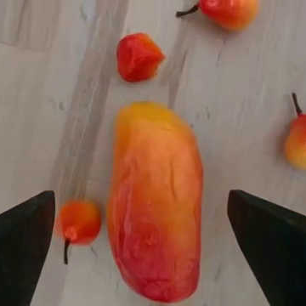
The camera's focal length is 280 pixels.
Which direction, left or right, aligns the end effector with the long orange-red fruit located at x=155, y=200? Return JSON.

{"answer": "right"}

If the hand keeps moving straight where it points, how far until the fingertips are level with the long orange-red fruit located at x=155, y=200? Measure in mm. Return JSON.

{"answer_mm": 33}

